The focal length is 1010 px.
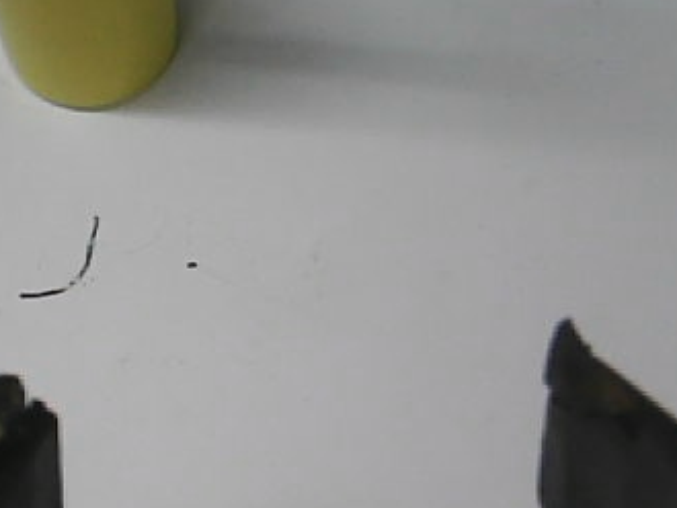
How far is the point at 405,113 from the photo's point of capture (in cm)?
36.7

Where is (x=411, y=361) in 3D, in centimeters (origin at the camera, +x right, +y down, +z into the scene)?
(2.3, 3.4, 33.3)

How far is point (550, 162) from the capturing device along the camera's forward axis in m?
0.365

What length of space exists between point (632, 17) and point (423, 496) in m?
0.201

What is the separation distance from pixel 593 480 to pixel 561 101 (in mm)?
290

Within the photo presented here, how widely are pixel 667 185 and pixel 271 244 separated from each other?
143 mm

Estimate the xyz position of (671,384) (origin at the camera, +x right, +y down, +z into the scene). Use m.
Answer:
(0.107, 0.041, 0.340)

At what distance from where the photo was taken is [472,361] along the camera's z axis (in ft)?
1.101

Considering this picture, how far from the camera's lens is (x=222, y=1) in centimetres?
37.6

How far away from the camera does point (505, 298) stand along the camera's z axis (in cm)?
34.5

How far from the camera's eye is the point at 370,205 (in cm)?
35.2

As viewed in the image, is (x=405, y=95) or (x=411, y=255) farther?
(x=405, y=95)

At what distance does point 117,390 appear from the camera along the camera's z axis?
31.9 cm

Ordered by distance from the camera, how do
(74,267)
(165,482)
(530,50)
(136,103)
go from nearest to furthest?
(165,482) < (74,267) < (136,103) < (530,50)

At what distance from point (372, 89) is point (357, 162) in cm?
3.1

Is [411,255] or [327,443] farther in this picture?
[411,255]

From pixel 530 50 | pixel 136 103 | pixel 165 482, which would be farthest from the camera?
pixel 530 50

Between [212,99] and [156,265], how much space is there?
0.066 meters

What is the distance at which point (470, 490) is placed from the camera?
321 mm

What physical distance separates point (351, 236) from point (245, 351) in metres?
0.054

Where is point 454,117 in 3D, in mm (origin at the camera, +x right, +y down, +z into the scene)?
(42, -50, 368)

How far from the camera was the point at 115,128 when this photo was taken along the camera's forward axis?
352mm

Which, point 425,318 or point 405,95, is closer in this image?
point 425,318
